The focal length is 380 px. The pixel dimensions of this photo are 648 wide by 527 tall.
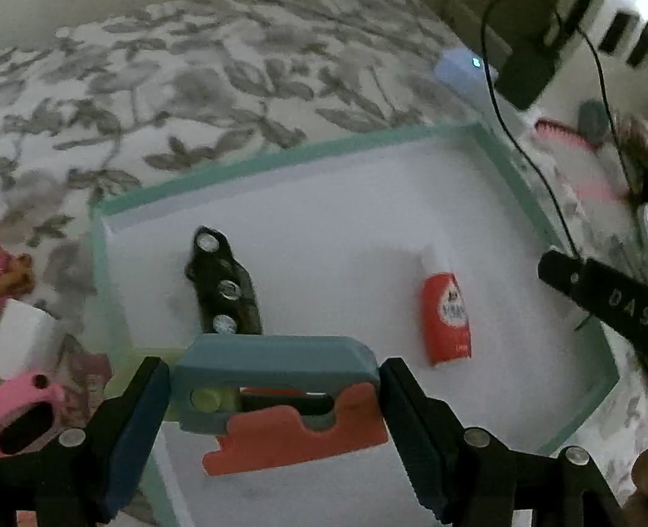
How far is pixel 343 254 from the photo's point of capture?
23.2cm

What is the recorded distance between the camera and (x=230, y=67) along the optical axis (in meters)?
0.285

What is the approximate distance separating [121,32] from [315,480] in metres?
0.443

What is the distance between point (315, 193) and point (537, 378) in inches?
7.88

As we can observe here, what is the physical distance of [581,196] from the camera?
13.17 inches

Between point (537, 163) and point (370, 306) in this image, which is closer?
point (370, 306)

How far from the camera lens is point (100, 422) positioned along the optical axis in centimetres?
7.6

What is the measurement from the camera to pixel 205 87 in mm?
275

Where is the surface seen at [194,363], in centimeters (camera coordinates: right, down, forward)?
(-4.0, 3.2, 11.0)

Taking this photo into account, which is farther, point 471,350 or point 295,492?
point 471,350

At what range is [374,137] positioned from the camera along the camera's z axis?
0.247 meters

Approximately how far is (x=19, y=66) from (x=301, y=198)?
0.362 meters

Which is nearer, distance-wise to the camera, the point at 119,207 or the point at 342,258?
the point at 119,207

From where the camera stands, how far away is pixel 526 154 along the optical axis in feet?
0.999

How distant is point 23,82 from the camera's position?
0.848 ft

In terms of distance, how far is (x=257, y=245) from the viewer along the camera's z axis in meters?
0.223

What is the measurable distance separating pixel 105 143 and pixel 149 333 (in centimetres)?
15.0

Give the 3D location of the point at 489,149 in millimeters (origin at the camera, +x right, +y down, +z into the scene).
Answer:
(137, -91, 277)

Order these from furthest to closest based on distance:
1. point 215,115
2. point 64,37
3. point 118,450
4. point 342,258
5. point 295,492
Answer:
point 64,37 → point 215,115 → point 342,258 → point 295,492 → point 118,450

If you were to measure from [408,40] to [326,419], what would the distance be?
41.6 centimetres

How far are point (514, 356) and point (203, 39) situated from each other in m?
0.385

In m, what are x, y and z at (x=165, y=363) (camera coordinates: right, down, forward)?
(-0.050, 0.032, 0.109)

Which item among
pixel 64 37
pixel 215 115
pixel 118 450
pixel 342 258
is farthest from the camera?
pixel 64 37
